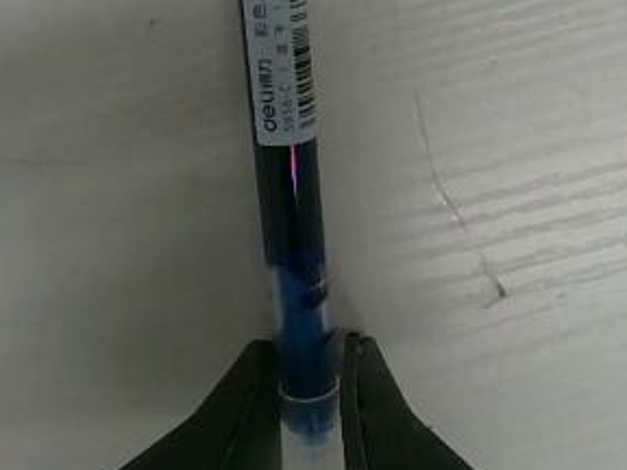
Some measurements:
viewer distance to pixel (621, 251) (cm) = 14.6
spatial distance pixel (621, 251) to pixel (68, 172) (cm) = 9.3
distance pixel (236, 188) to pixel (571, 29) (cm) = 5.8
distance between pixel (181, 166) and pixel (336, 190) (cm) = 2.5
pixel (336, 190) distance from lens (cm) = 14.1
